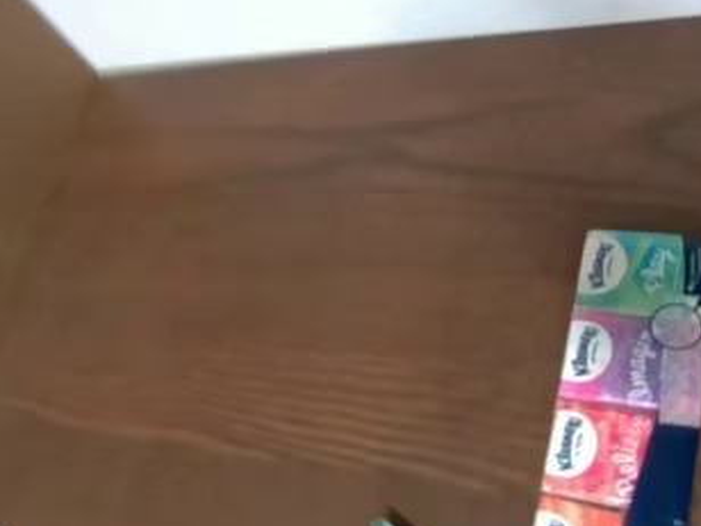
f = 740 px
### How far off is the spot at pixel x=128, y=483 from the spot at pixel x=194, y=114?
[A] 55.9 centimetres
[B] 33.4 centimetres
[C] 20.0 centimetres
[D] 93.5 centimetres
[B]

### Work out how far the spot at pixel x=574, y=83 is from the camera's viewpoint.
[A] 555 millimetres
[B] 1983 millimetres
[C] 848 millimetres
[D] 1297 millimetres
[A]

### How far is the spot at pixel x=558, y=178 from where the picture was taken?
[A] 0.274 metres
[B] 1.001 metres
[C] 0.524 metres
[C]

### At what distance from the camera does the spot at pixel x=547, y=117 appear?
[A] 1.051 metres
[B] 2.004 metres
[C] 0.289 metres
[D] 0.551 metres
[D]

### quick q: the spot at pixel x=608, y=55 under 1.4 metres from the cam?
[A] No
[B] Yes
[B]

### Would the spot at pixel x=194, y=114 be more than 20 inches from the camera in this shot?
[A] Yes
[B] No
[A]

